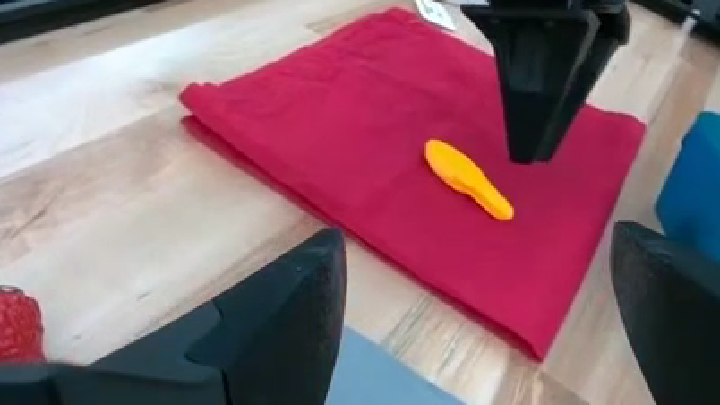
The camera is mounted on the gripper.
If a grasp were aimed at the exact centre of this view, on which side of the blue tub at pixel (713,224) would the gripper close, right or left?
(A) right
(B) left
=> B
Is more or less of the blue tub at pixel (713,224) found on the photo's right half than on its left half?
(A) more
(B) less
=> A
